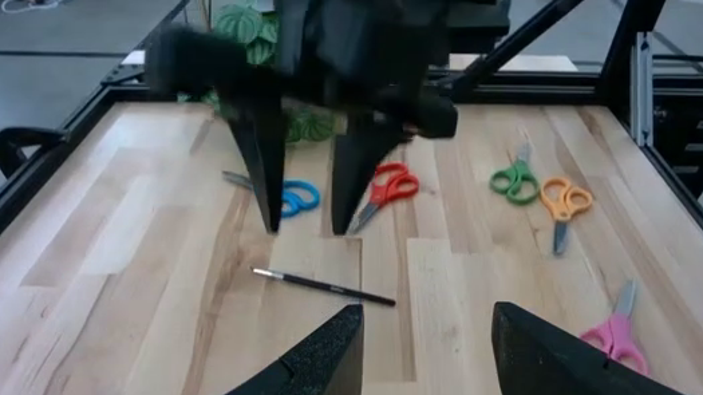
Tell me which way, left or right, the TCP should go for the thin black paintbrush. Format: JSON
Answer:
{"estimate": "left"}
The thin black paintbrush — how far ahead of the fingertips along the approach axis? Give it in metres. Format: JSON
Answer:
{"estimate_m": 0.262}
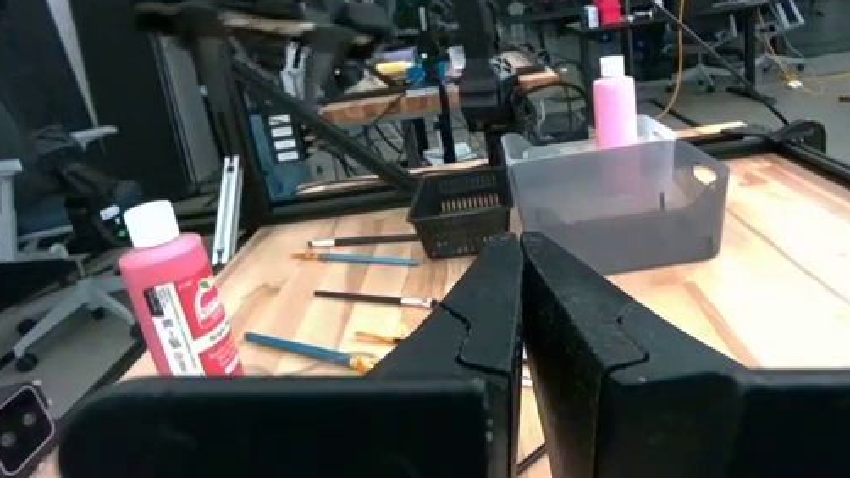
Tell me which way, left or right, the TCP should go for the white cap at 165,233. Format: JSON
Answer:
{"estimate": "left"}
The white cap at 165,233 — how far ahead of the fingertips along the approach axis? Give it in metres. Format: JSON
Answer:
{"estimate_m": 0.188}
